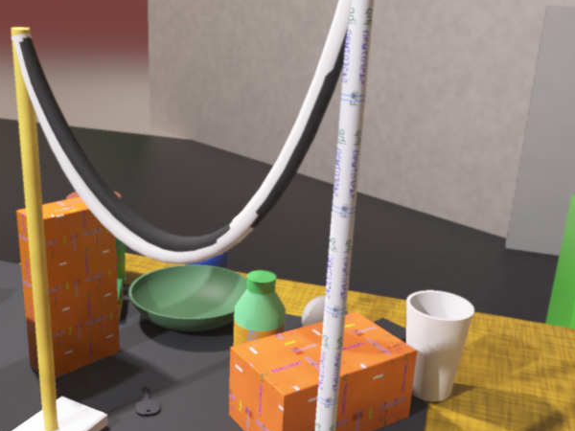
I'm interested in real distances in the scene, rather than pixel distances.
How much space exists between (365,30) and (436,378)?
436 mm

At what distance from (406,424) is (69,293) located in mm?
370

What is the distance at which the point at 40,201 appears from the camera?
53.5cm

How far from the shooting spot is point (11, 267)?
38.18 inches

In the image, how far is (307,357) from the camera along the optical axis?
631mm

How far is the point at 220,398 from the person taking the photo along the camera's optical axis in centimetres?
69.2

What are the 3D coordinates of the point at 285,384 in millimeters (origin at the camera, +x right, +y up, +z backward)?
(-2, -148, -586)

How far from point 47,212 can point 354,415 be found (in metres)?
0.362

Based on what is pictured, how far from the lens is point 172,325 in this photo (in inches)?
30.80

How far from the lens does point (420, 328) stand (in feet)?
2.247

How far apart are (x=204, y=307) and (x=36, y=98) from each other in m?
0.440

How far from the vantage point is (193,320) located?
2.539 feet

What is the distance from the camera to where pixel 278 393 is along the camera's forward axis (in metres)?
0.578

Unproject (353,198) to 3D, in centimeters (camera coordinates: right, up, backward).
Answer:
(4.0, 1.0, -40.9)

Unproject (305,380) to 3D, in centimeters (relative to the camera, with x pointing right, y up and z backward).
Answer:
(1.6, -14.7, -59.4)

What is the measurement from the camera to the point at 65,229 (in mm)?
671
